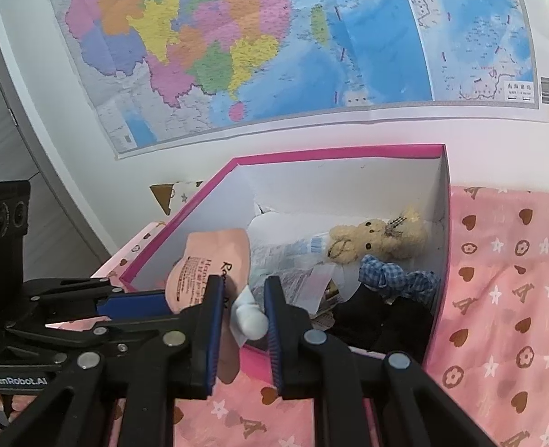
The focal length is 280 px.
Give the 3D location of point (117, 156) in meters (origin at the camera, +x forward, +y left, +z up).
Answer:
(0.699, 0.448, 0.193)

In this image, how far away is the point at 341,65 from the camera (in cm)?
27.1

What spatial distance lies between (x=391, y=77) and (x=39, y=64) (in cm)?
112.7

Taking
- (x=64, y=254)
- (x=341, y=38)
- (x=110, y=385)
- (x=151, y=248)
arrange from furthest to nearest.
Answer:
(x=64, y=254) > (x=151, y=248) > (x=341, y=38) > (x=110, y=385)

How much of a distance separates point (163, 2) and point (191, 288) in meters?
0.423

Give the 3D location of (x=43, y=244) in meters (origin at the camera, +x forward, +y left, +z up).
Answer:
(1.037, 1.128, -0.114)

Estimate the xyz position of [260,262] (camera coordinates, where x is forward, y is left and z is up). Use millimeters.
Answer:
(335, 17, -47)

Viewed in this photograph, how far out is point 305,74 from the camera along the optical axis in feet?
0.983

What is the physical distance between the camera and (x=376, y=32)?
22.5 centimetres

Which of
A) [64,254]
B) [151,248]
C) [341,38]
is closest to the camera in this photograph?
[341,38]

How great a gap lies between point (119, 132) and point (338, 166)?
1.871 ft

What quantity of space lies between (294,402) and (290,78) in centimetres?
35.0

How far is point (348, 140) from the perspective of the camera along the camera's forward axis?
1.096 feet

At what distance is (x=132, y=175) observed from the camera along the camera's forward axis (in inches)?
28.09

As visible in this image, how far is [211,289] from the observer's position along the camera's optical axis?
0.335ft

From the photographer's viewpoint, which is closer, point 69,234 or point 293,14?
point 293,14

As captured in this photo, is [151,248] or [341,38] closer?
[341,38]

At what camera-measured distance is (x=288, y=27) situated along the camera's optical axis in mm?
265

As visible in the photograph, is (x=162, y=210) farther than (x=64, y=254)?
No

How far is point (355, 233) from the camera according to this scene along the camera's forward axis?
30.8 centimetres

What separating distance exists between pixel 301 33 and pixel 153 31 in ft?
0.871

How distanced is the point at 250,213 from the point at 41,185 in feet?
4.035

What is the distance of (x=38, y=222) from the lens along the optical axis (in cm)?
100.9
